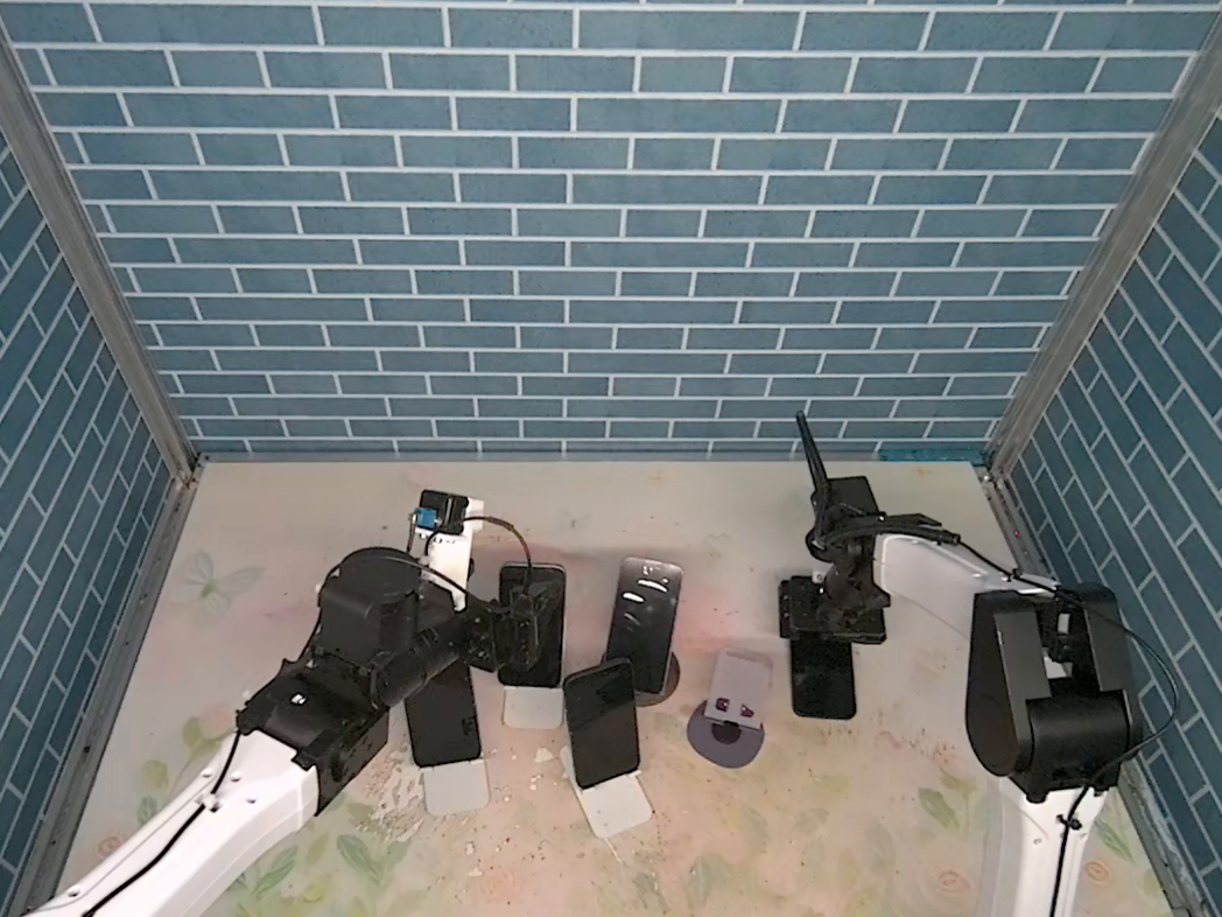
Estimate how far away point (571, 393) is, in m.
1.197
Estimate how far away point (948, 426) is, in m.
1.254
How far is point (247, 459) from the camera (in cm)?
128.8
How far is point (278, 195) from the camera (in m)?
0.975
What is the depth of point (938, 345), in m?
1.131
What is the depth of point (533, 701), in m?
0.987
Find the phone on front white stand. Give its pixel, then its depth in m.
(605, 743), 0.901 m
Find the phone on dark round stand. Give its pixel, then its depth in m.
(646, 616), 0.953 m
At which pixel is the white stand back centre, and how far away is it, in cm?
(536, 707), 98.0 cm
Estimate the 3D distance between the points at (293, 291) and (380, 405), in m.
0.206
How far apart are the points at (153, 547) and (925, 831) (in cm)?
104.3
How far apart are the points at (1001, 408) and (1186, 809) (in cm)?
56.8
